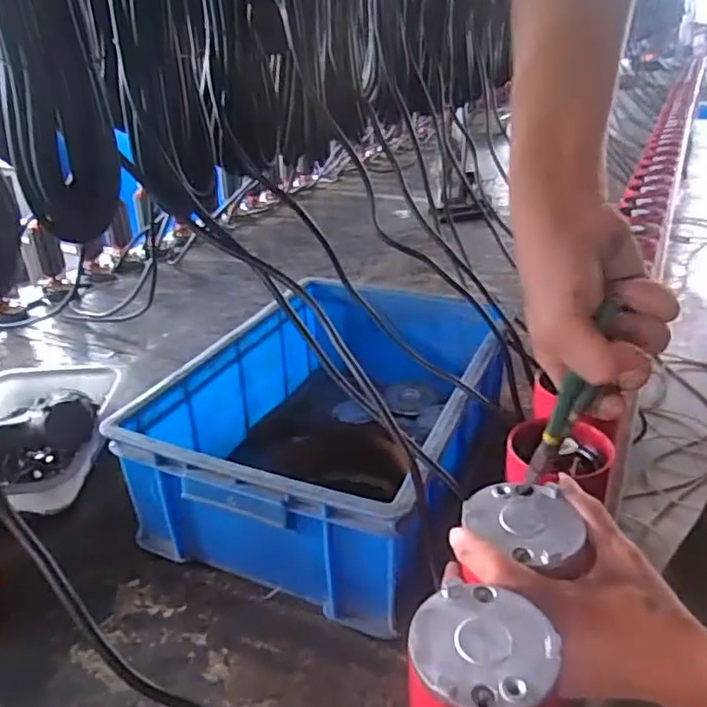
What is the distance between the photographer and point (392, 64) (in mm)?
801

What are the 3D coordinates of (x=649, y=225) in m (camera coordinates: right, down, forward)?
(0.484, -0.208, 0.993)

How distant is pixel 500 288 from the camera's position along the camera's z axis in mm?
1219

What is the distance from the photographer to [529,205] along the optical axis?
12.94 inches

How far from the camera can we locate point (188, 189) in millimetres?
465

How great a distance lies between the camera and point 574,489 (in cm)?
40.8

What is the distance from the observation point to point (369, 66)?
77.0 centimetres

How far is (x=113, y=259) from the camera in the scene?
4.458 feet

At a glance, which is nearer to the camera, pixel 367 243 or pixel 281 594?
pixel 281 594

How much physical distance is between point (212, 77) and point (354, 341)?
0.407 meters

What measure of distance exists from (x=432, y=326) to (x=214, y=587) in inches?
16.19

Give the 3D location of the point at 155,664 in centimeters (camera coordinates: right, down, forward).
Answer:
(-16.4, 25.7, 50.3)

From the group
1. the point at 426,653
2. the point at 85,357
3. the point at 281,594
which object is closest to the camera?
the point at 426,653

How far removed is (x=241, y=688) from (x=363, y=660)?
99 mm

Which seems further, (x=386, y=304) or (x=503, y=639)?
(x=386, y=304)

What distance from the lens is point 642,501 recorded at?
6.100 ft

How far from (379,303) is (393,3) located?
0.363 meters

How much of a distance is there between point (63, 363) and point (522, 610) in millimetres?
864

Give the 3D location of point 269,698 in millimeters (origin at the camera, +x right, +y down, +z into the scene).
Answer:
(-66, 268, 472)

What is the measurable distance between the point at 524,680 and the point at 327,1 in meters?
0.643

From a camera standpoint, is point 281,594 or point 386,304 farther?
point 386,304

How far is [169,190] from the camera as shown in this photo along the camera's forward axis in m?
0.462

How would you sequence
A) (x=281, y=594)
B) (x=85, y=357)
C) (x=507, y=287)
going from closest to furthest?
(x=281, y=594), (x=85, y=357), (x=507, y=287)
